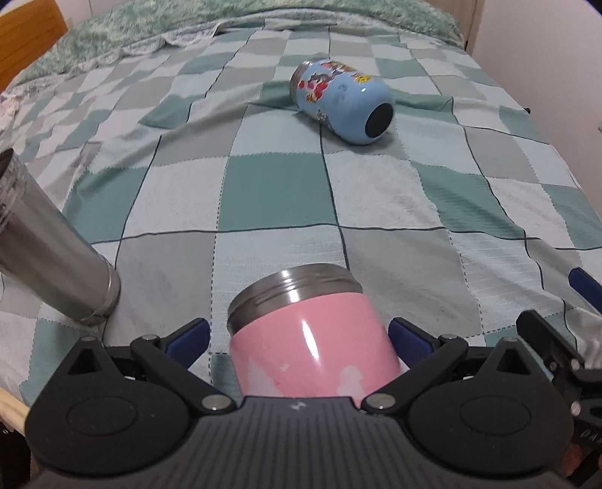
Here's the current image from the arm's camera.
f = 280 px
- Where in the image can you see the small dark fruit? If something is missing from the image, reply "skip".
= skip
- The bed at (376, 196) is how far from the camera? Report lengths in centimeters. Digits only. If something is missing from the image, reply "skip".
= 24.2
- Is the spot at pixel (100, 158) nearer the camera than the spot at pixel (92, 85) is?
= yes
